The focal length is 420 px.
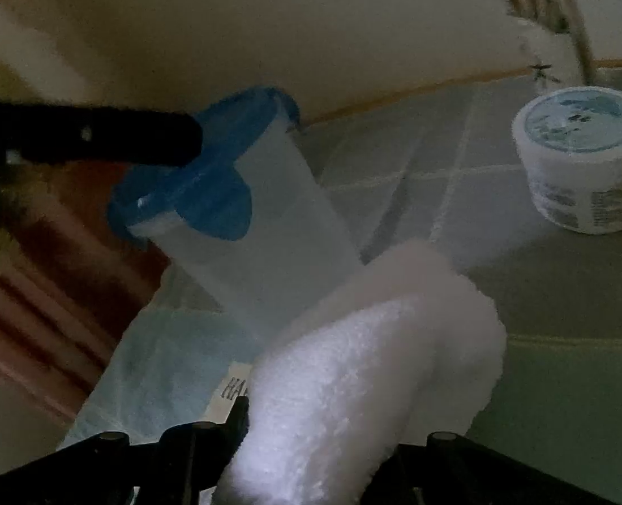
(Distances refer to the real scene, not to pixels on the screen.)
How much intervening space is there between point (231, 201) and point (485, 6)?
39.4 centimetres

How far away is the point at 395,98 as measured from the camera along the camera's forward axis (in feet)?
1.565

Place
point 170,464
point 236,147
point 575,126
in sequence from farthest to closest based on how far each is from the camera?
point 575,126 > point 236,147 > point 170,464

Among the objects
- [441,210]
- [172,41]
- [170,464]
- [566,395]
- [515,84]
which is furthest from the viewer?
[172,41]

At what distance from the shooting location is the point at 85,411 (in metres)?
0.366

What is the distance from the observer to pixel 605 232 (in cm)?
21.3

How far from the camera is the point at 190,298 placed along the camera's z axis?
0.402 metres

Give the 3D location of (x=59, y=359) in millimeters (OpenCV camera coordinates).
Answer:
(-307, 125, 445)

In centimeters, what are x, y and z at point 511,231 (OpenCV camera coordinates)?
(13.1, -1.7, 25.7)

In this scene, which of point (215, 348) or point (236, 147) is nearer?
point (236, 147)

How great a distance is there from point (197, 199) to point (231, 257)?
2.9 centimetres

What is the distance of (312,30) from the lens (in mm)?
472

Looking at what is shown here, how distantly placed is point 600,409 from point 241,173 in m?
0.184

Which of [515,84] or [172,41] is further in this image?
[172,41]

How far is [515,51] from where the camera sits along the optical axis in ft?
1.272

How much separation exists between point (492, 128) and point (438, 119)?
6.7cm

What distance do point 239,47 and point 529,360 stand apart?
0.514 m

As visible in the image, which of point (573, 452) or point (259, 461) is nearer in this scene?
point (259, 461)

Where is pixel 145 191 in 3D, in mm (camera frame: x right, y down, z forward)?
(-55, -22, 137)

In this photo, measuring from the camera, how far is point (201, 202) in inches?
5.20

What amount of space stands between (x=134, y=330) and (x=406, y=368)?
0.390 meters

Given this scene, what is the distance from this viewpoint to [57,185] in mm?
483

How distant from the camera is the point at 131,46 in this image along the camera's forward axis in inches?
22.55
